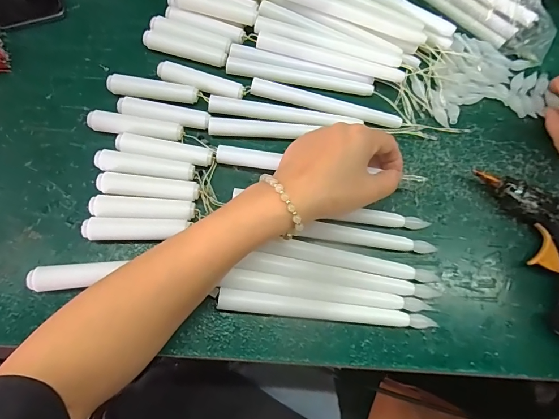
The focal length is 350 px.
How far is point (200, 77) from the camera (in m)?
0.345
